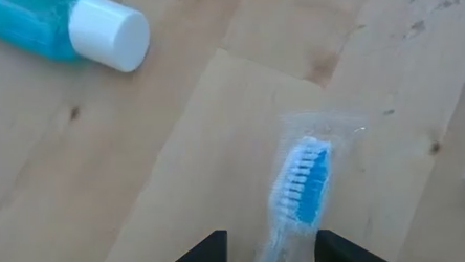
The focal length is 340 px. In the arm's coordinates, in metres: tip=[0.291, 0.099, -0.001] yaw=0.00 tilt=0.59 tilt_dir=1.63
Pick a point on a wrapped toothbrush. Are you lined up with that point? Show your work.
Wrapped toothbrush: at (293, 217)
Going straight down, the gripper lands at: (268, 243)
Offset right in the picture ~ 0.008 m
Offset up in the picture ~ 0.008 m
Picture right, in the arm's axes = (cos(yaw), sin(yaw)) = (cos(0.00), sin(0.00)) = (1.000, 0.000)
Picture up, in the arm's axes = (-sin(yaw), cos(yaw)) = (0.000, 1.000)
Move = offset right * picture right + offset up * picture up = 0.008 * (1.000, 0.000) + 0.008 * (0.000, 1.000) = (0.008, 0.008) m
Target = tip + move = (0.291, 0.099) + (0.008, 0.008) = (0.299, 0.107) m
Distance to move = sqrt(0.008**2 + 0.008**2) = 0.011 m
Lined up (within 0.02 m)? 0.011 < 0.02, so yes
